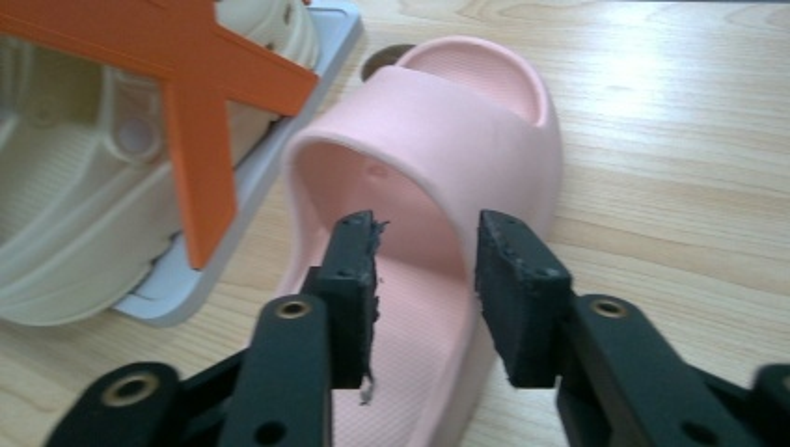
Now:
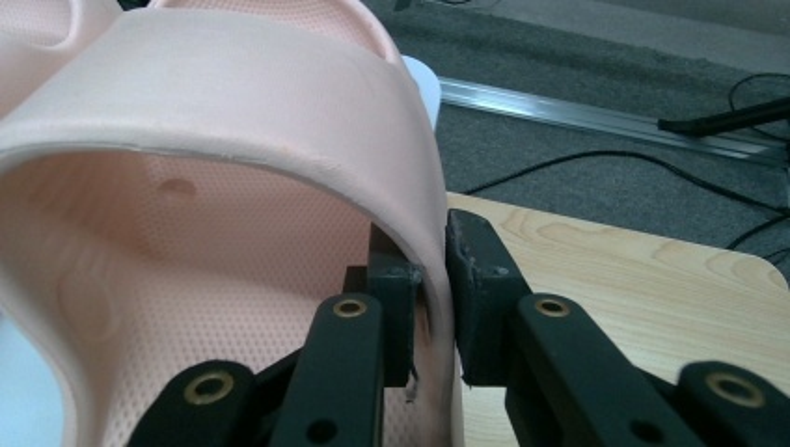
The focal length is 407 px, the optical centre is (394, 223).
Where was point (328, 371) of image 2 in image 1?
on the gripper
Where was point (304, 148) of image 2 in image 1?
moved
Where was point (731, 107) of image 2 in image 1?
out of view
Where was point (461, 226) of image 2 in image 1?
on the gripper
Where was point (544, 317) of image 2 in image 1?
on the gripper
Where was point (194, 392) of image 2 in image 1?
on the gripper
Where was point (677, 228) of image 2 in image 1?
out of view
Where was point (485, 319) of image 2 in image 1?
on the gripper
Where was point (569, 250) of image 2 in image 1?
[532, 24]
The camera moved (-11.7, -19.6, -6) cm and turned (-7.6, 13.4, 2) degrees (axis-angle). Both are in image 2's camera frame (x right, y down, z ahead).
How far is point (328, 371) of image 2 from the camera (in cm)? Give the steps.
Match in image 1: it moves with the camera, so can't triangulate
Estimated depth ~ 5.6 cm
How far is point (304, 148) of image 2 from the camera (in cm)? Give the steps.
Match in image 1: it moved, so can't triangulate
Estimated depth ~ 7.1 cm
